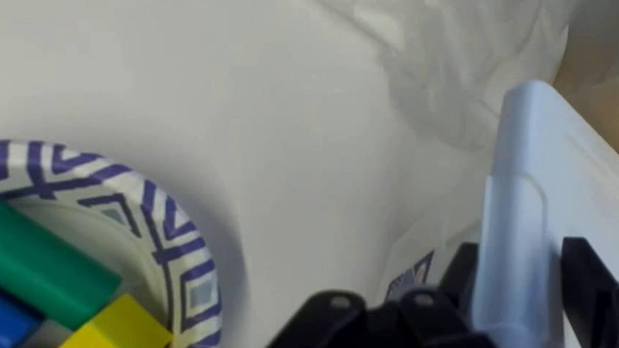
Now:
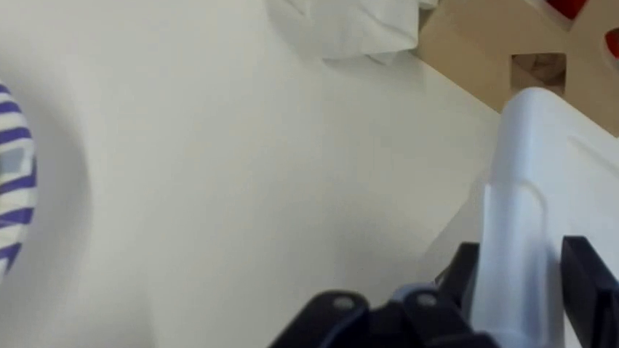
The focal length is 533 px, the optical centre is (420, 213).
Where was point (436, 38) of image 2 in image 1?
hidden
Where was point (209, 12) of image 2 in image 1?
[339, 98]
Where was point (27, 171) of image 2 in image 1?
[215, 299]
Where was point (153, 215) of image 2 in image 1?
[294, 298]
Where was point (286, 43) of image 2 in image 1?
[405, 123]
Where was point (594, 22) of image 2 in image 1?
out of view
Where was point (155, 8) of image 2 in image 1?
[293, 98]
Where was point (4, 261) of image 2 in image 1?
out of view
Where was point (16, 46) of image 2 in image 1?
[182, 150]
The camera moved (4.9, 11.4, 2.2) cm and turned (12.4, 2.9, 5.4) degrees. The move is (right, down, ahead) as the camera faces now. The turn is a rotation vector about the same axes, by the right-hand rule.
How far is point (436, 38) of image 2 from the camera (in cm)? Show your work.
Same point in image 1: hidden, so can't triangulate
Estimated depth: about 32.0 cm
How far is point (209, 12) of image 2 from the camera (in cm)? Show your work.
Same point in image 1: (339, 98)
Lens distortion: small
Without the rotation = (339, 98) rotated by (-12.4, -2.9, -5.4) degrees = (308, 224)
Parallax in y = 224 - 12 = 212 px
Pixels from centre = 224 - 213 = 11 px
Depth = (focal length * move down - pixels from centre * move ahead) / parallax = (533 * 11.4 - 11 * 2.2) / 212 = (6076.2 - 24.2) / 212 = 6052 / 212 = 28.5 cm
